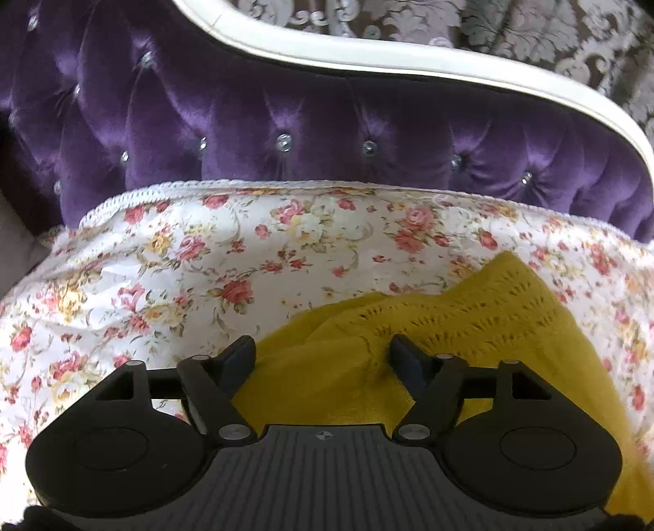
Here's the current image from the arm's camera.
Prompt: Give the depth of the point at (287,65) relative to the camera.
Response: 9.6 in

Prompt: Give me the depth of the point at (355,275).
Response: 7.4 in

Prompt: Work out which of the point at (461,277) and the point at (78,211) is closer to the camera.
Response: the point at (461,277)

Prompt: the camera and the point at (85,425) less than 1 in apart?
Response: no

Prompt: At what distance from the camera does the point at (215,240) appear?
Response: 8.2 in

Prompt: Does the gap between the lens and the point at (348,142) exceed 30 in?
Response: no

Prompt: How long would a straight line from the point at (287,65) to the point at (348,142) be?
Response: 4.0 in

